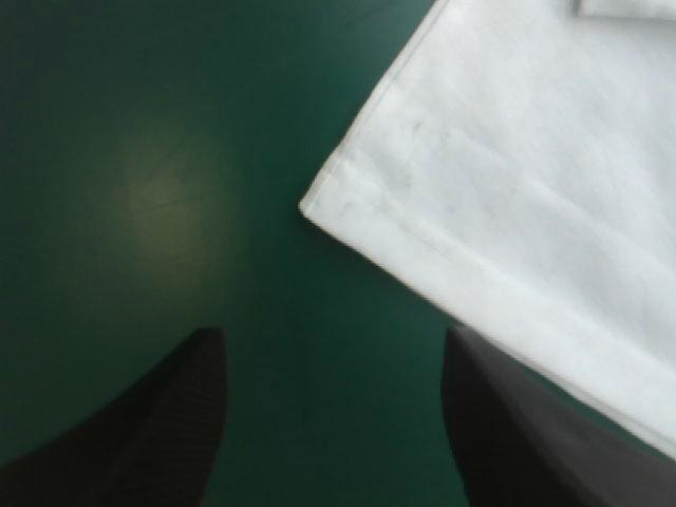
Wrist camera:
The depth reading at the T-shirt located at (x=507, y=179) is 17.2 cm.
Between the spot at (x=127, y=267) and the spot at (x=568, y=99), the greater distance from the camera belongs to the spot at (x=127, y=267).
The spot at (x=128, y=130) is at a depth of 17.8 cm.
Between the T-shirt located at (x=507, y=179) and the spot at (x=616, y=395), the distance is 8.8 cm.
